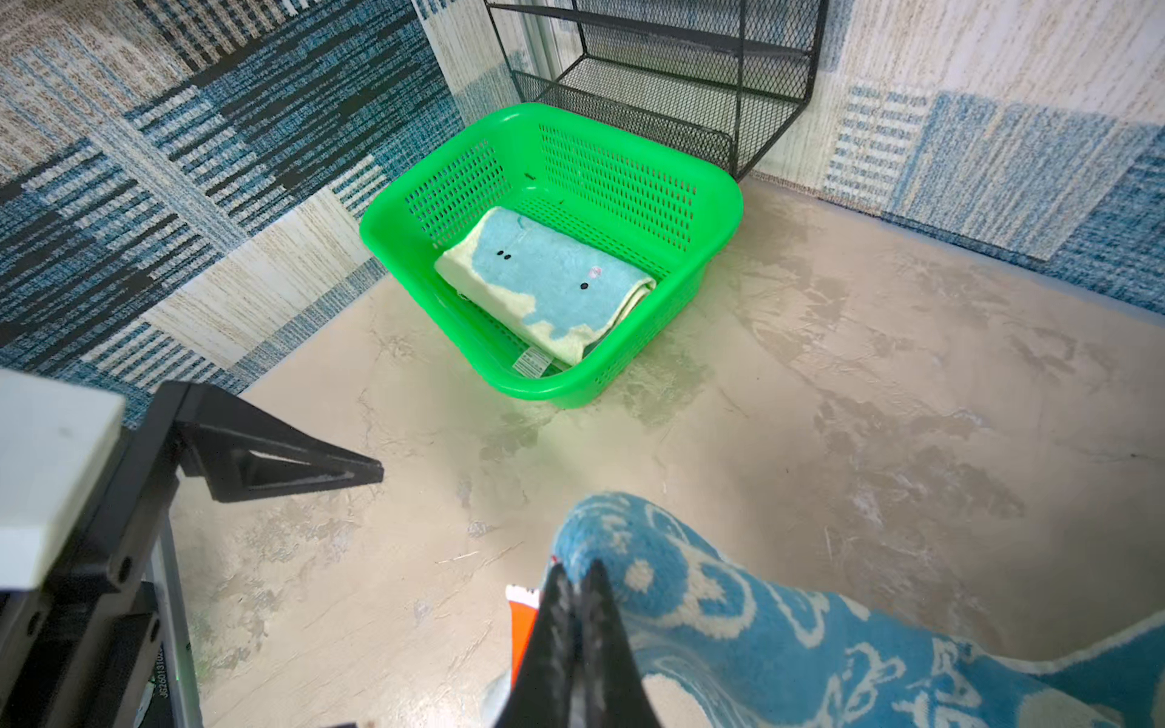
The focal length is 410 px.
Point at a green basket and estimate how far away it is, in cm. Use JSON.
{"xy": [616, 190], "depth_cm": 46.1}
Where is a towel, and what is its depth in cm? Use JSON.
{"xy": [552, 286], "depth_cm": 44.1}
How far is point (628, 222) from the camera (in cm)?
47.2
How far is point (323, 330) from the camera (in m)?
0.539
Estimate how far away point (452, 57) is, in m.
0.560
